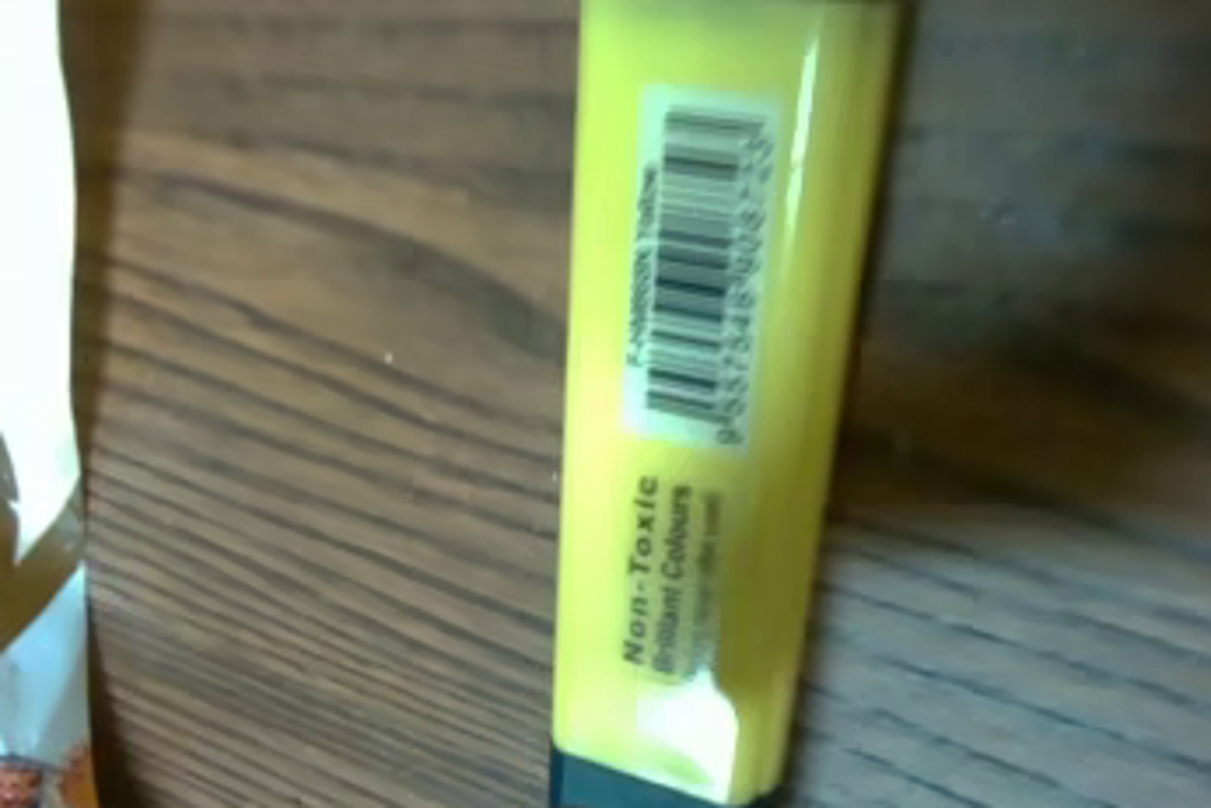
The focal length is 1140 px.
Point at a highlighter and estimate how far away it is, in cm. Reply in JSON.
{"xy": [743, 19], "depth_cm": 8.8}
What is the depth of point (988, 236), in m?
0.097
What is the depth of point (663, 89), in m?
0.091
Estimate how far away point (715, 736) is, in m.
0.112
